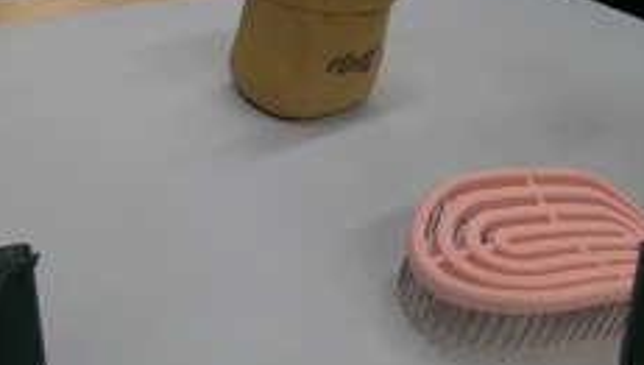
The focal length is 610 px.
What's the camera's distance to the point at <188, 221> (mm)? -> Roughly 247 millimetres.
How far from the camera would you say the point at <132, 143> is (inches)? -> Roughly 11 inches from the viewpoint.
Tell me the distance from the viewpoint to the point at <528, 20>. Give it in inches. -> Looks like 21 inches.
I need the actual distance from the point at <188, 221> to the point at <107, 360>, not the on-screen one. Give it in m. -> 0.08 metres
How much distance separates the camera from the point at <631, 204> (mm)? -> Estimated at 260 millimetres.
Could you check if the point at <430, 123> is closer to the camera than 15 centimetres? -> No.
